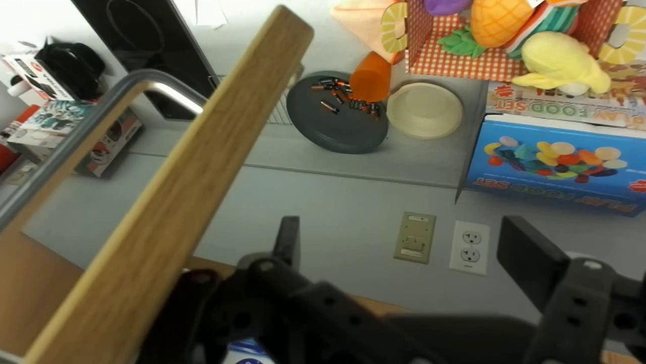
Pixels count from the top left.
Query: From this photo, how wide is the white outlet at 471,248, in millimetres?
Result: I'd put it at 71 mm.
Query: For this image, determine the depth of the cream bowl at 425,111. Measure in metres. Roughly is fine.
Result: It's 0.82 m away.
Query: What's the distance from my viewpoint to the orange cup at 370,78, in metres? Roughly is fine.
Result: It's about 0.72 m away.
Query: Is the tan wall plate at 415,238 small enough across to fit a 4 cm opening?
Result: No
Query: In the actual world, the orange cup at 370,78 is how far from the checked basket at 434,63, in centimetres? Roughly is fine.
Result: Around 13 cm.
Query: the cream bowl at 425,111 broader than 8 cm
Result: Yes
